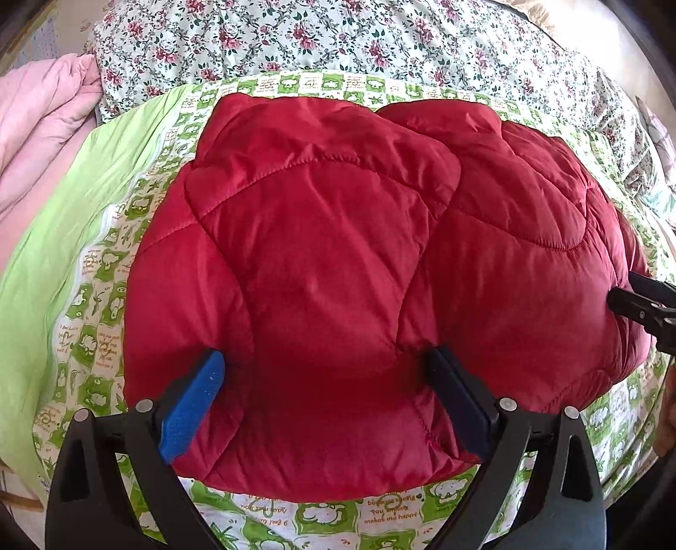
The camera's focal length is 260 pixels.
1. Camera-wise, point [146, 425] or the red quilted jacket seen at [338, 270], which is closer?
Point [146, 425].
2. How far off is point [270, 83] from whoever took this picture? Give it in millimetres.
378 mm.
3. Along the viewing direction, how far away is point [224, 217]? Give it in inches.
4.9 in.
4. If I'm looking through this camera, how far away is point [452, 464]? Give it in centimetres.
8.1 cm.
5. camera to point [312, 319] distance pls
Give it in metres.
0.097 m.
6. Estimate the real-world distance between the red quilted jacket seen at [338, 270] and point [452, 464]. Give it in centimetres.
10.0 cm.
